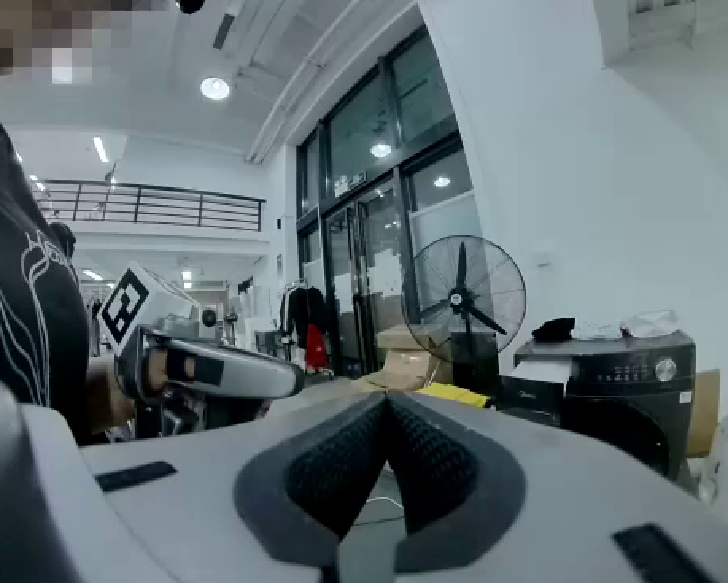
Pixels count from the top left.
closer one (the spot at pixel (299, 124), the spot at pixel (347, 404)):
The spot at pixel (347, 404)
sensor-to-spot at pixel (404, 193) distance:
2.71 m
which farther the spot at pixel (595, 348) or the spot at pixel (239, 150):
The spot at pixel (239, 150)
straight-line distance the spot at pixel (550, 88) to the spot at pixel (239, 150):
6.93 m
